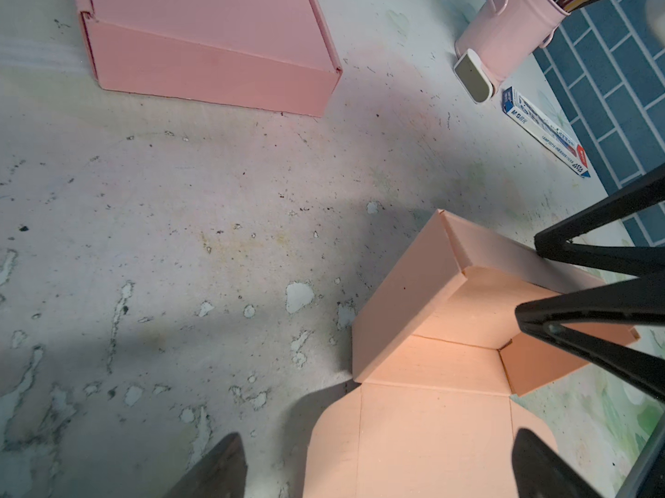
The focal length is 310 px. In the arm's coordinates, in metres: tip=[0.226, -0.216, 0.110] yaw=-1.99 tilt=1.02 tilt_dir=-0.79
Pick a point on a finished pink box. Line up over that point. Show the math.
Finished pink box: pixel (213, 35)
Spot straight below the gripper: (276, 438)
Gap right in the image ≈ -0.081 m
Gap up in the image ≈ 0.209 m
Image right, in the arm's axes = (cos(yaw), sin(yaw)) = (cos(-1.99), sin(-1.99)) = (-0.407, -0.913)
Image up, in the arm's axes = (-sin(yaw), cos(yaw)) = (0.913, -0.407)
Move = gap right × image right + gap up × image up = -0.081 × (-0.407, -0.913) + 0.209 × (0.913, -0.407) = (0.224, -0.011) m
New position = tip + move = (0.226, -0.216) + (0.224, -0.011) = (0.450, -0.227) m
Distance to move = √(0.224² + (-0.011)²) = 0.224 m
Lined up before the move (within 0.02 m)? 0.224 ≥ 0.02, so no
